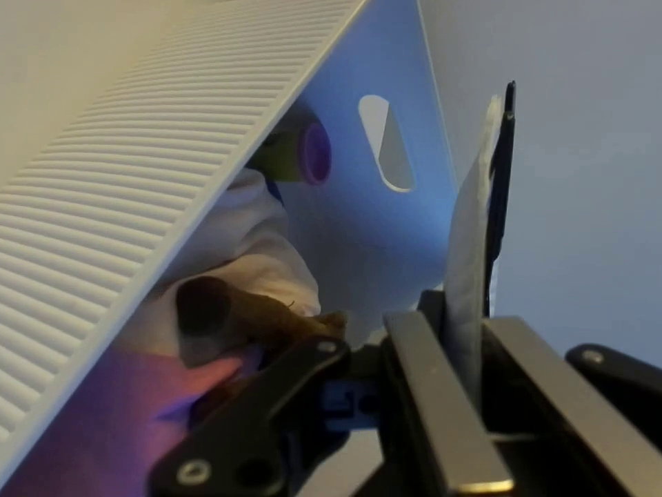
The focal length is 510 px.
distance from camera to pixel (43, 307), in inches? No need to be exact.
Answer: I'd say 8 in.
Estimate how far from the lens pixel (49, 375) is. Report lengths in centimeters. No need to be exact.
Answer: Around 16 cm.
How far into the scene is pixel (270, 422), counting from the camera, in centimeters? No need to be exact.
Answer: The camera is 9 cm from pixel (270, 422).
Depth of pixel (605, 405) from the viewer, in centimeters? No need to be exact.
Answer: Pixel (605, 405) sits about 9 cm away.
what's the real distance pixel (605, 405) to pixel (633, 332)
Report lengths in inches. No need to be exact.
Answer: Estimated: 26 in.
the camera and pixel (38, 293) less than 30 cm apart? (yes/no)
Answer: yes
